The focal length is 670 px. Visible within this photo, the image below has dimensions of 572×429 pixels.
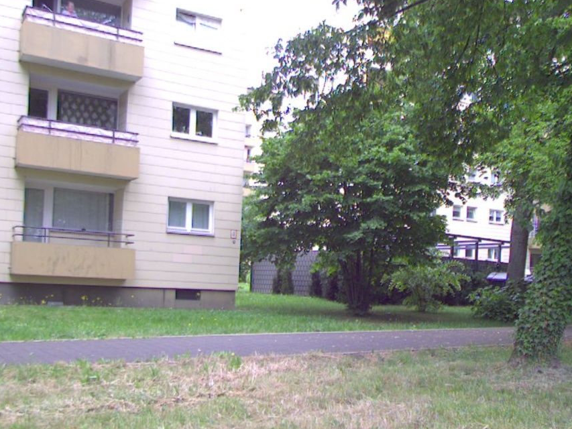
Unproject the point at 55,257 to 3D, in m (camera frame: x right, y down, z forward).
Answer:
(-5.81, 1.04, 16.74)

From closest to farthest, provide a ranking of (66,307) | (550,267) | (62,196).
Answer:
(550,267), (66,307), (62,196)

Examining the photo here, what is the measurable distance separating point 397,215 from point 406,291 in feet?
22.9

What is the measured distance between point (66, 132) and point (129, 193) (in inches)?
92.4

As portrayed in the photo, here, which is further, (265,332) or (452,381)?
(265,332)

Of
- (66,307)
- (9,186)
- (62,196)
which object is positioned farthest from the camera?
(62,196)

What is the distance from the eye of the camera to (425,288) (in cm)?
2226

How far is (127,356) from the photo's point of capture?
869 cm

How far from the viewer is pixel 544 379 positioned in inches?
308

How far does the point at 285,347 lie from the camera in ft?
33.7

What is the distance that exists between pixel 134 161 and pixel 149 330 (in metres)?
7.21

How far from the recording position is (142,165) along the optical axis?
18781mm

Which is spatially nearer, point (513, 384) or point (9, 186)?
point (513, 384)

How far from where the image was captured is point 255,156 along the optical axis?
65.5 ft

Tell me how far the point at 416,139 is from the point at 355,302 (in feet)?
29.3

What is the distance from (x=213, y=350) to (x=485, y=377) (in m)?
3.86

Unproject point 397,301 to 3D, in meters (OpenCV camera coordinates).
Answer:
(4.23, 3.17, 24.94)

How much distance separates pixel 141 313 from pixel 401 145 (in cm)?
751

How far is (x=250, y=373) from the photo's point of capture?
7.70m

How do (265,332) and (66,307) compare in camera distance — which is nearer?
(265,332)

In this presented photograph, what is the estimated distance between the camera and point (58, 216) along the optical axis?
18618 millimetres

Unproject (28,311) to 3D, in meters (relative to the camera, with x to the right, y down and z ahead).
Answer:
(-5.69, 2.06, 14.53)

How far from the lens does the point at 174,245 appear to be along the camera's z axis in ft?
62.5
